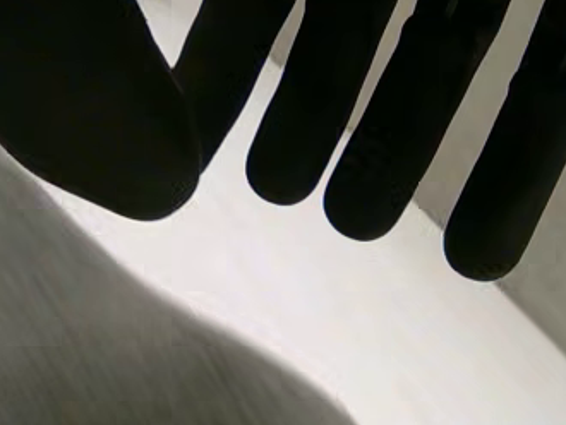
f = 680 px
- How far away from the viewer does the surface at (510,329) sit, in inches? No need to be exact. Tell me briefly.
- Maybe 24 inches.
- Give me the depth of the surface at (76,324). Answer in inches. No need to be exact. Answer in a sentence.
- That's 11 inches.
- Q: distance between the surface at (407,383) and the surface at (76,324), in inches? No need to be exact. Tell me briefly.
- Best guess: 8 inches.
- Estimate the camera's range to the surface at (28,263). Answer in inches. No need to be exact. Answer in a sentence.
- It's roughly 11 inches from the lens.
- Estimate how far from the lens the surface at (240,143) is. Answer in inches. No need to be exact. Answer in a sentence.
- The surface at (240,143) sits about 22 inches away.
- what is distance of the surface at (489,329) to the camera
Answer in inches. No need to be exact. Tell me briefly.
- Roughly 23 inches.
- Please report the distance between the lens and the surface at (138,233). Answer in inches. No need to be exact. Tell me briefly.
- Around 14 inches.
